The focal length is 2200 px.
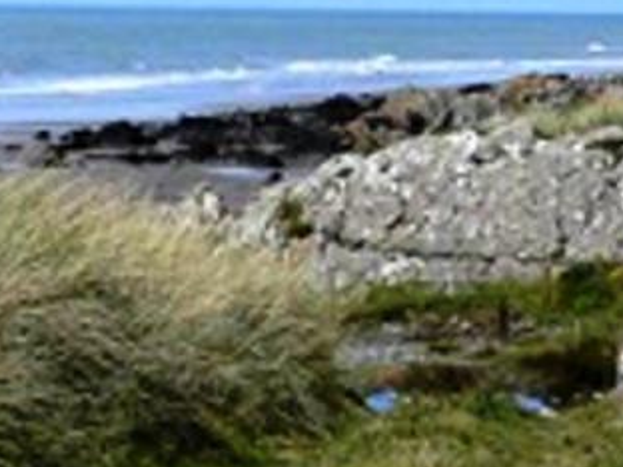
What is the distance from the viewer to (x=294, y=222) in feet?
102

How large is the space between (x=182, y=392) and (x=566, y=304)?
11240 mm

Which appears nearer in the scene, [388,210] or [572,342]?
[572,342]

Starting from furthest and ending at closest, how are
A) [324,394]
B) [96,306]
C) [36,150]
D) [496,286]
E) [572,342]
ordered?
[36,150]
[496,286]
[572,342]
[324,394]
[96,306]

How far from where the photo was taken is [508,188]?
98.4 ft

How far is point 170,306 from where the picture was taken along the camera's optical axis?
631 inches

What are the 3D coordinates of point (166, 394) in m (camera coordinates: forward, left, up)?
(15.46, 1.00, -1.12)

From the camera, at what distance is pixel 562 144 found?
3083 cm

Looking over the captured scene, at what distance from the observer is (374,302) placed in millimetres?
27600

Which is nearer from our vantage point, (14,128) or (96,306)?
(96,306)

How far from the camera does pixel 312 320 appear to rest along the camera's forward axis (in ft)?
59.6

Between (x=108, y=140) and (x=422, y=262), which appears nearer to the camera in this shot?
(x=422, y=262)

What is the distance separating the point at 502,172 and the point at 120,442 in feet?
53.6

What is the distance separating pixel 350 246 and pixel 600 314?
5968 millimetres

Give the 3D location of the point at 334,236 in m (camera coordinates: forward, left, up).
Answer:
(30.82, -0.32, -0.04)

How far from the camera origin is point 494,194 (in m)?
30.0

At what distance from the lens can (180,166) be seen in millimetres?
50601

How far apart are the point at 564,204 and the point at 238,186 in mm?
17494

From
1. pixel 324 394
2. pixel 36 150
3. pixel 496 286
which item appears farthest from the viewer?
pixel 36 150

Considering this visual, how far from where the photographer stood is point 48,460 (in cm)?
1372

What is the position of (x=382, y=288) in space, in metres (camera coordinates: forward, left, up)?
(28.50, -0.92, -0.71)

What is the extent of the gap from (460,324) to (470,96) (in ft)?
128

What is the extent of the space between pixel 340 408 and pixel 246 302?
50.6 inches
